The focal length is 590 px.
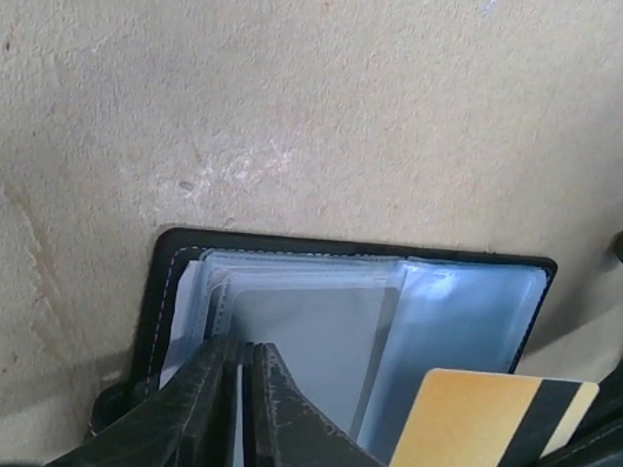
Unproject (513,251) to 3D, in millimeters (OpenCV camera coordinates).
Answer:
(72, 7, 217)

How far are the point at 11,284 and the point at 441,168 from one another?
0.12 metres

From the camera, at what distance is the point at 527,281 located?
0.705 ft

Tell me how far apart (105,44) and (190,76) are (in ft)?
0.06

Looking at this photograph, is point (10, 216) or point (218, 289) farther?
point (218, 289)

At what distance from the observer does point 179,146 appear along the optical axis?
0.13 metres

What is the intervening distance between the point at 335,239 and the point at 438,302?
0.157ft

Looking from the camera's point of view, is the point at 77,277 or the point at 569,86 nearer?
the point at 77,277

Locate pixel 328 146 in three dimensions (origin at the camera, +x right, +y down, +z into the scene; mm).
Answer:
(4, -22, 155)

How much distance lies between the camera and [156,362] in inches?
5.64

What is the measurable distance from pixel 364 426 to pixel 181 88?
4.90 inches

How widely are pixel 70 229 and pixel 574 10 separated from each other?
0.16m

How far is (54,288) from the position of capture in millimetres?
128

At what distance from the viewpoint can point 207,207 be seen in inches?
5.59

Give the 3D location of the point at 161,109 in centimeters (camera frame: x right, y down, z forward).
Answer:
(-3.2, -2.7, 12.7)

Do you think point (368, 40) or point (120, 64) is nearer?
point (120, 64)

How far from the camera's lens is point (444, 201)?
0.612ft

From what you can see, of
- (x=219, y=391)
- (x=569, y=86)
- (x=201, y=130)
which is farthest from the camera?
(x=569, y=86)

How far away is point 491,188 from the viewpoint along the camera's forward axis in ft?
0.65

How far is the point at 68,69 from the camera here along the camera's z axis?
113 mm

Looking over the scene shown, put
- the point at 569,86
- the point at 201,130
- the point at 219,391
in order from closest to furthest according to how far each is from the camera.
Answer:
the point at 219,391
the point at 201,130
the point at 569,86

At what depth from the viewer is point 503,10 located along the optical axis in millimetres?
171

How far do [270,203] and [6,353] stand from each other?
7.2cm
